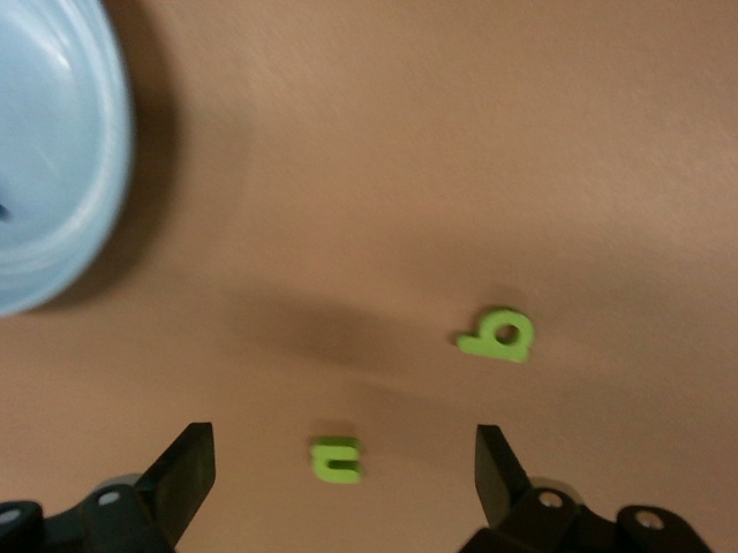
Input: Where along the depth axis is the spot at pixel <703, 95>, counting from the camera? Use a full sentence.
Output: The spot at pixel <703, 95> lies at roughly 0.180 meters from the camera.
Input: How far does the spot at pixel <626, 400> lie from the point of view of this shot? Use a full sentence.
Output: Seen from the camera, the spot at pixel <626, 400> lies at a depth of 0.216 meters.
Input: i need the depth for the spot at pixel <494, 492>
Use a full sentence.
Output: The distance between the camera and the spot at pixel <494, 492> comes out to 0.125 meters.
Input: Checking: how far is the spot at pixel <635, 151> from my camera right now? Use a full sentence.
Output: The camera sees the spot at pixel <635, 151> at a depth of 0.187 meters.
